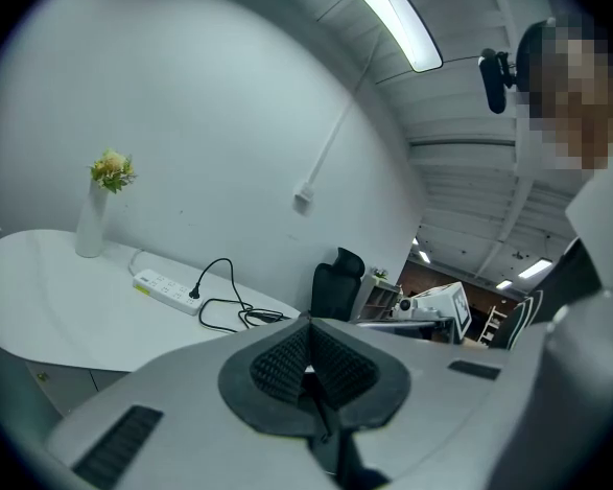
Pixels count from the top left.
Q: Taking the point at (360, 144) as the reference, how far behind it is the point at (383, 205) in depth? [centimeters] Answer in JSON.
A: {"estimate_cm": 35.0}
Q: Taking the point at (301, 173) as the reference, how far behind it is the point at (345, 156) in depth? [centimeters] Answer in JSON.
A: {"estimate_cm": 13.1}
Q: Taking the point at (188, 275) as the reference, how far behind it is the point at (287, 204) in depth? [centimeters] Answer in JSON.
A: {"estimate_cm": 29.3}
